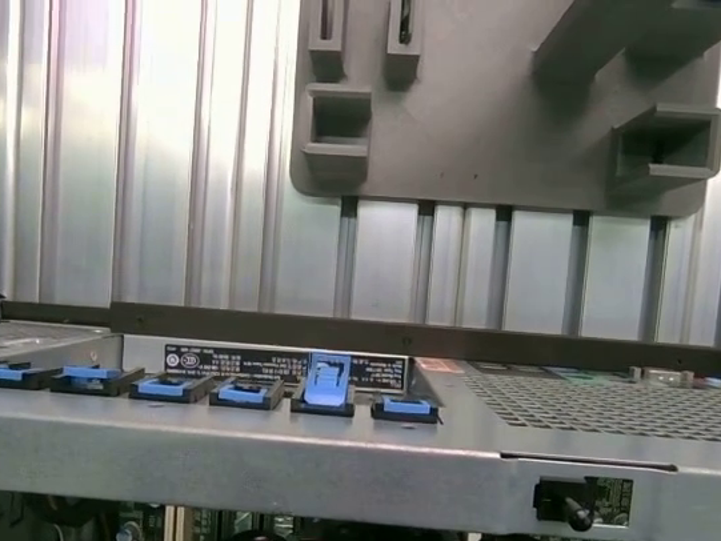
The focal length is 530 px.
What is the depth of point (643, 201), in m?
0.26
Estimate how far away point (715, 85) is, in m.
0.26
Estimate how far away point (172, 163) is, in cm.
27.3
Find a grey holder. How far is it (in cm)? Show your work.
Position in the image: (665, 149)
Opposite edges: (613, 150), (719, 157)
Size in pixels = √((719 - 613)² + (157 - 150)²) = 106 px
True size ≈ 4.7 cm
Distance from the camera = focal length × true size / size in pixels = 530 × 4.7 / 106 = 23.5 cm
